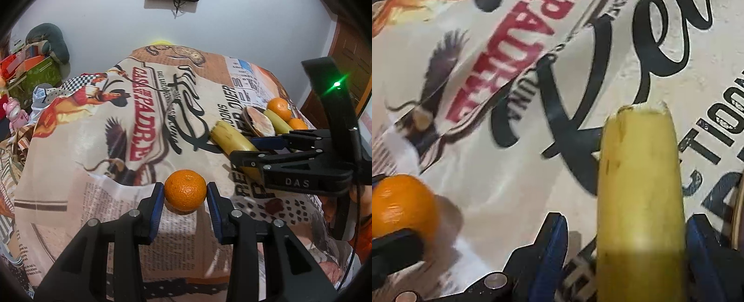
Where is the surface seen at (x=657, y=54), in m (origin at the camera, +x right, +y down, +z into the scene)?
(0.063, -0.064, 0.189)

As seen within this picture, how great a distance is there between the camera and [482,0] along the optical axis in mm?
222

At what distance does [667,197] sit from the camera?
11.6 cm

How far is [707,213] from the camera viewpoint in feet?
0.438

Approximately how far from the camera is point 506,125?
17.7cm

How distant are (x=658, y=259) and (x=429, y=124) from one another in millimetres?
176

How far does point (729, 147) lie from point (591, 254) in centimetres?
9.0

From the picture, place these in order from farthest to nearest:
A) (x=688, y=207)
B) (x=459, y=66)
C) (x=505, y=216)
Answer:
(x=459, y=66) > (x=505, y=216) > (x=688, y=207)

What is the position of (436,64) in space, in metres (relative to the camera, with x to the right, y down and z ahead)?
(-0.092, -0.062, 0.212)

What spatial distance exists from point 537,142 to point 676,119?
0.078 meters

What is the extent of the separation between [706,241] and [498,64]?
0.582 ft

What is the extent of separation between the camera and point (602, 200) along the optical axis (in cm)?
12.7

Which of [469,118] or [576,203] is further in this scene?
[469,118]

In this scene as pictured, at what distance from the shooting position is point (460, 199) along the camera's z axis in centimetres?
16.5

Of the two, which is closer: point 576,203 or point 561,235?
point 561,235

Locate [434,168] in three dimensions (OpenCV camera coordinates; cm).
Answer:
(-7.4, 1.0, 17.5)

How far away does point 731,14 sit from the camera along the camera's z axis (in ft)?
0.642

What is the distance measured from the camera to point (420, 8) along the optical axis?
22.5cm

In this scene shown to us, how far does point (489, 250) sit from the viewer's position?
0.499 feet

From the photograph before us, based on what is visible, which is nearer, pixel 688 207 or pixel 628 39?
pixel 688 207

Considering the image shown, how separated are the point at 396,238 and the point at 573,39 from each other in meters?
0.147

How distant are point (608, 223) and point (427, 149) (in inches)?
5.61

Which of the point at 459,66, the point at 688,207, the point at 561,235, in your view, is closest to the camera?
the point at 561,235
